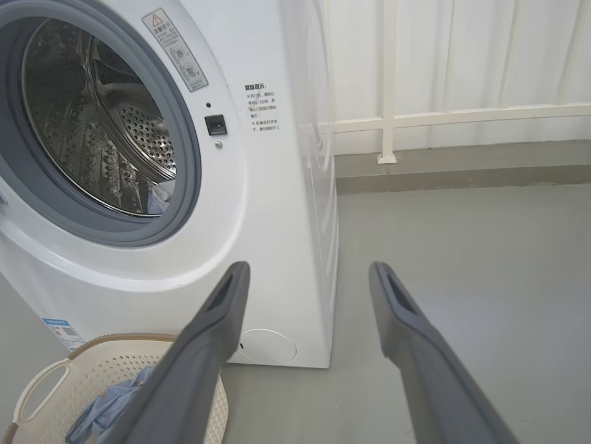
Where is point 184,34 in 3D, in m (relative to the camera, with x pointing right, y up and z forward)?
(-0.109, 0.184, 0.294)

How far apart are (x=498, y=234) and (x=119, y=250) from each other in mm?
901

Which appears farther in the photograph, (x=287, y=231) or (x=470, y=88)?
(x=470, y=88)

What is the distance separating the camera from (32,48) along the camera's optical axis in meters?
0.381

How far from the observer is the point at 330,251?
594 mm

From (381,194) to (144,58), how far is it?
921mm

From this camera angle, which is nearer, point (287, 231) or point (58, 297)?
point (287, 231)

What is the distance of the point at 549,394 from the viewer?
1.512ft

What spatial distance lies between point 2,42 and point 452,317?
2.741 ft

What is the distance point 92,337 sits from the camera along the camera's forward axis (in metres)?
0.603

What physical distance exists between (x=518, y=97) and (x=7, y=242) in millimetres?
1418

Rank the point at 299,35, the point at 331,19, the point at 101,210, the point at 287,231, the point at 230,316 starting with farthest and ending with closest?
the point at 331,19, the point at 101,210, the point at 287,231, the point at 299,35, the point at 230,316

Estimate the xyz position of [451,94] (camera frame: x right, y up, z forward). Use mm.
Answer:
(539, 441, 1024)

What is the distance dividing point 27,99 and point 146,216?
240 millimetres

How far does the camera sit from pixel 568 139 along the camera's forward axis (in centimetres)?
109.9

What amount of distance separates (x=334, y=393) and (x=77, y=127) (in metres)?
0.742

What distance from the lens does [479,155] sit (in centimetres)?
110.0

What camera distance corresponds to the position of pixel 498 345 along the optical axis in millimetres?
547

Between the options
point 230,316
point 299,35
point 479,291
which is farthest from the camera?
point 479,291

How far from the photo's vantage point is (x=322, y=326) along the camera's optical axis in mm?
479

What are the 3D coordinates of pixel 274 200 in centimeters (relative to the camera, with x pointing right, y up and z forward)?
(-2.5, 2.5, 36.4)

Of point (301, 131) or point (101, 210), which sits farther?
point (101, 210)

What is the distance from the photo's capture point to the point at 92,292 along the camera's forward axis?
1.703 feet
